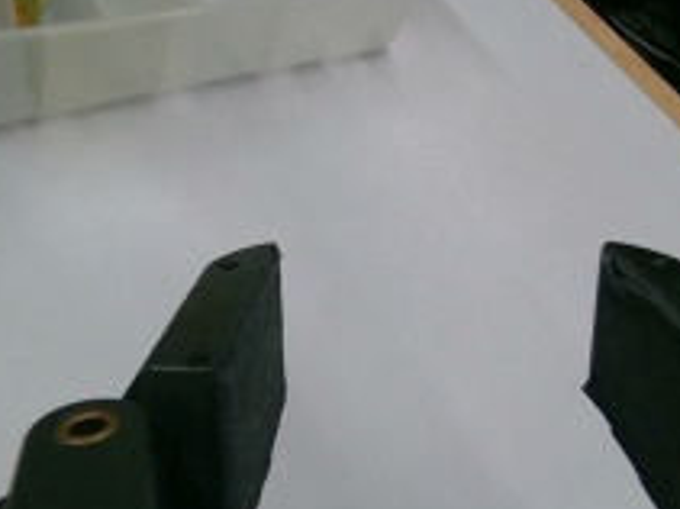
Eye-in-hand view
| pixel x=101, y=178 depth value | 10.3 in |
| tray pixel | x=149, y=27 |
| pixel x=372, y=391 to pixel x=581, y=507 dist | 3.3 in |
